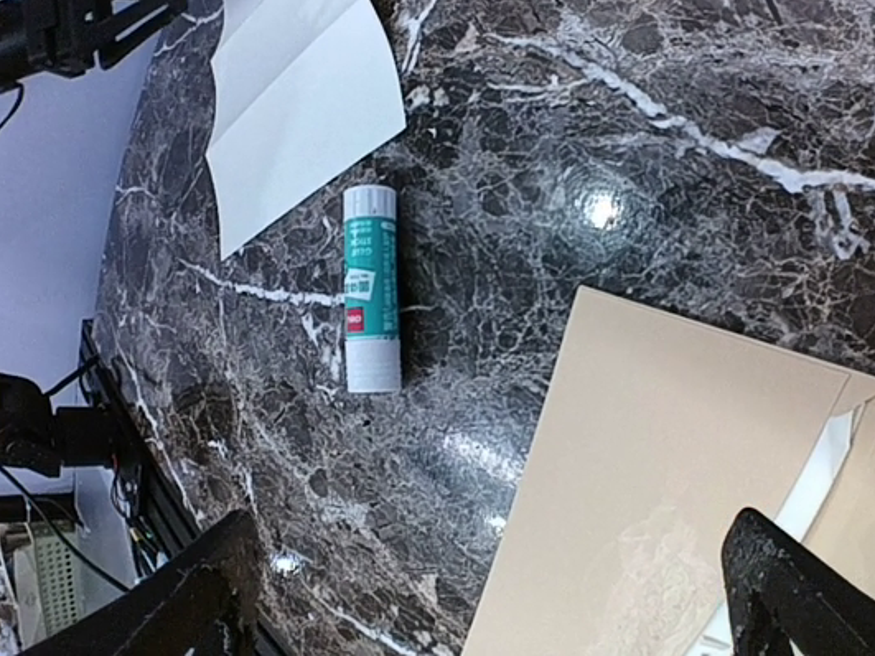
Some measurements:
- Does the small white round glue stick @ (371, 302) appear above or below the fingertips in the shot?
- above
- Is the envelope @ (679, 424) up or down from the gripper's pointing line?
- down
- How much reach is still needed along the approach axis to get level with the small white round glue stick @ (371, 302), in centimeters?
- 13.8 centimeters
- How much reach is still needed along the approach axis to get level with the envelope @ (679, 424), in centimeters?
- 6.5 centimeters
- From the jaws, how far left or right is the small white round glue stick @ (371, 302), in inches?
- 2.0 inches left
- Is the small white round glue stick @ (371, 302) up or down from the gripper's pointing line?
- down
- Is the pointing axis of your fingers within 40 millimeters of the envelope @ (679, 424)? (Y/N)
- N
